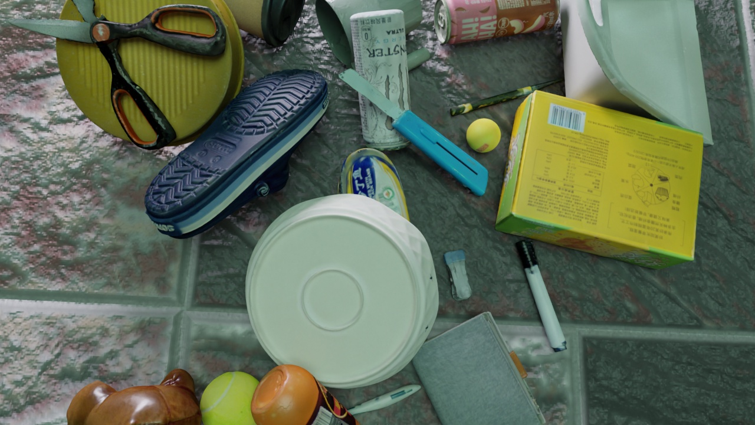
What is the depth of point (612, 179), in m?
0.594
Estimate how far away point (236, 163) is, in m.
0.530
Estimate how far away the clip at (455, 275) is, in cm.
61.4
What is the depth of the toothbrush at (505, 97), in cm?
67.9
